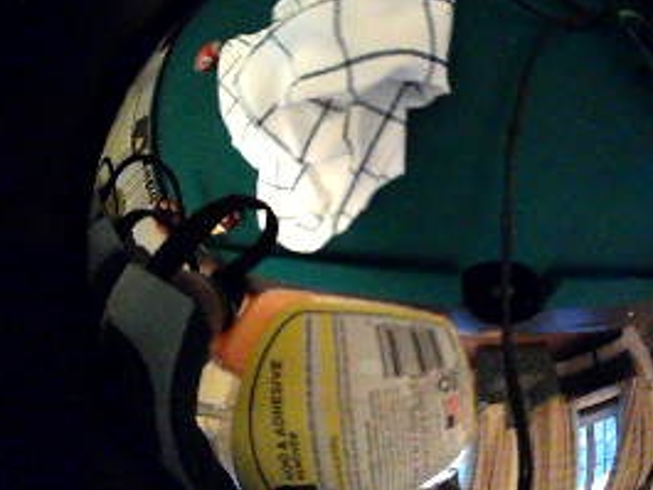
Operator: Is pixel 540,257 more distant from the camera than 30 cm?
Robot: no
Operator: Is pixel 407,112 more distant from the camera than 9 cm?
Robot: yes
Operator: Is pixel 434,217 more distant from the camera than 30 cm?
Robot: no
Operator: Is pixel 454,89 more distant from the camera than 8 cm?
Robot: yes
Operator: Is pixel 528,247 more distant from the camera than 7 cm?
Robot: yes
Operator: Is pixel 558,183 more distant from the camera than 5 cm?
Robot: yes
